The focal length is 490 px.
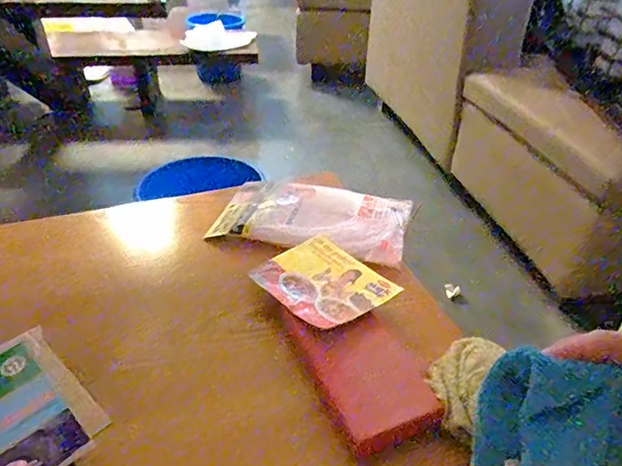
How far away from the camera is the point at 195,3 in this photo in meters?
2.181

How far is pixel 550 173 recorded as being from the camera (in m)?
0.918

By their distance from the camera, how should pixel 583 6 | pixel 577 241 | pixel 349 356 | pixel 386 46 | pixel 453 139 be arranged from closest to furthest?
pixel 349 356, pixel 577 241, pixel 583 6, pixel 453 139, pixel 386 46

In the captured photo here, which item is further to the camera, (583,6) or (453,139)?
(453,139)

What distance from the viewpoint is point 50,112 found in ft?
5.755

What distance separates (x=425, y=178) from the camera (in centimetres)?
153.0

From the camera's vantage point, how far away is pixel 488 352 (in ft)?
1.413

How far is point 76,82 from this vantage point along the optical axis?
5.954ft

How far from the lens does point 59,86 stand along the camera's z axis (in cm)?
176.7

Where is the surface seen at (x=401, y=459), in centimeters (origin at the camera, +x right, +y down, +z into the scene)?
(6.8, 17.1, 36.6)

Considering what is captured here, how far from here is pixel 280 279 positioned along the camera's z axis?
511 millimetres

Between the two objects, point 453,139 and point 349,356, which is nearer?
point 349,356

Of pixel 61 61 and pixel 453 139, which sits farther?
pixel 61 61

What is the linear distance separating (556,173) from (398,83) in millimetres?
825

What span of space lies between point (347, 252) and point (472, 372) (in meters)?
0.201

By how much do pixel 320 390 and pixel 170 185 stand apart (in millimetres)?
725

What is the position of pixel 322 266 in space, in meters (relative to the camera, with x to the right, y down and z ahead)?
(0.013, 0.037, 0.533)

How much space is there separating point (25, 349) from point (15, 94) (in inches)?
61.74

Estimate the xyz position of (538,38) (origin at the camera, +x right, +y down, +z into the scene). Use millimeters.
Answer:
(557, -479, 1194)

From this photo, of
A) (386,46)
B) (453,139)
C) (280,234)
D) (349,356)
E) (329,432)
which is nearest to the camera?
(329,432)

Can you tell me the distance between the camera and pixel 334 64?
6.335 ft

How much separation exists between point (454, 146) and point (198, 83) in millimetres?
1051

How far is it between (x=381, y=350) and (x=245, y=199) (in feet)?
1.038
